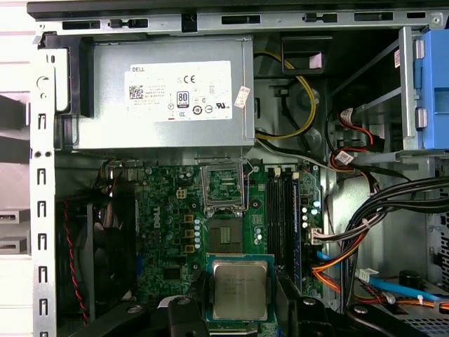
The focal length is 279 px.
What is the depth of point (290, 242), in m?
0.328
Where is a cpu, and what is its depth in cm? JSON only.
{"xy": [240, 289], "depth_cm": 15.1}
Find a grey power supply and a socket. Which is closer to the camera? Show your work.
Grey power supply: pixel (165, 92), depth ≈ 20.1 cm
Socket: pixel (226, 235), depth ≈ 33.8 cm
Depths: 20.1 < 33.8
Answer: grey power supply
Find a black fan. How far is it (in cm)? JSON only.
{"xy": [99, 239], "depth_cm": 22.0}
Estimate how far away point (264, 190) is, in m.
0.338
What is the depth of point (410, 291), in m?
0.289
